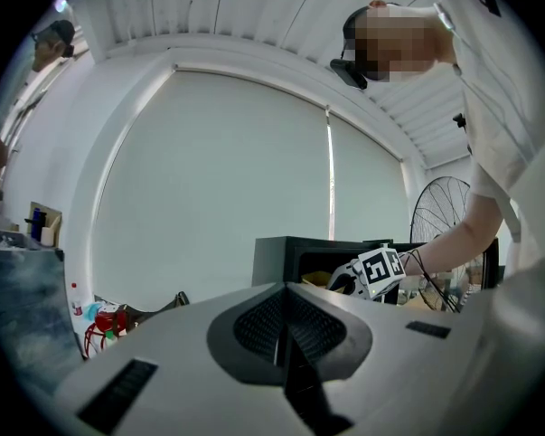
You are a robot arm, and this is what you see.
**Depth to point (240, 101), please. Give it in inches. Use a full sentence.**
Seen from the camera, point (240, 101) lies at a depth of 37.7 inches.

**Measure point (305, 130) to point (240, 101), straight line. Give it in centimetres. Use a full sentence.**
Taking depth into account, point (305, 130) and point (240, 101) are 62.9 centimetres apart.

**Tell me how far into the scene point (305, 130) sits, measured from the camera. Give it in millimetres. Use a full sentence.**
In this image, the depth of point (305, 130) is roughly 1117 millimetres.

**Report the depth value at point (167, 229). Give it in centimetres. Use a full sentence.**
In camera coordinates, point (167, 229) has a depth of 69.0 centimetres.

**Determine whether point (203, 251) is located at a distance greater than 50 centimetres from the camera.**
yes

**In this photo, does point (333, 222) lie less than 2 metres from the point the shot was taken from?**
yes

